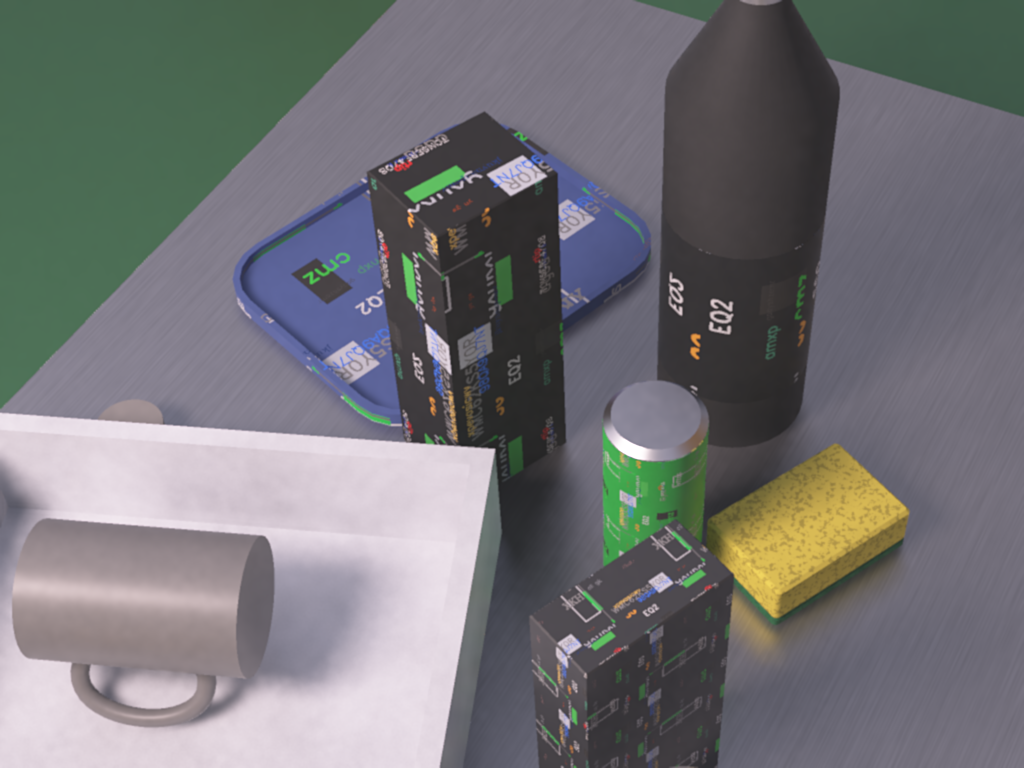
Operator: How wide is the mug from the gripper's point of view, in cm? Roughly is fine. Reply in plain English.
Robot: 13 cm wide.
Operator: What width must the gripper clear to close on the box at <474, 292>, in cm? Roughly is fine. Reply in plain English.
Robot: 10 cm, roughly.
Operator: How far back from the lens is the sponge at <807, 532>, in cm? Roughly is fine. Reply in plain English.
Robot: Roughly 95 cm.
